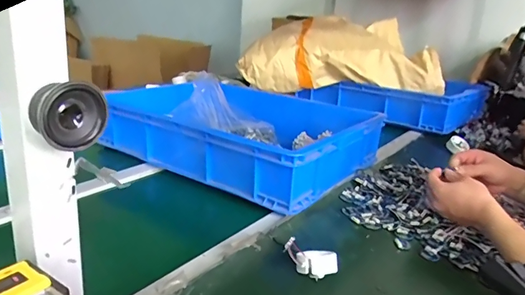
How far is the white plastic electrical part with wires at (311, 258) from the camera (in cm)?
58.3
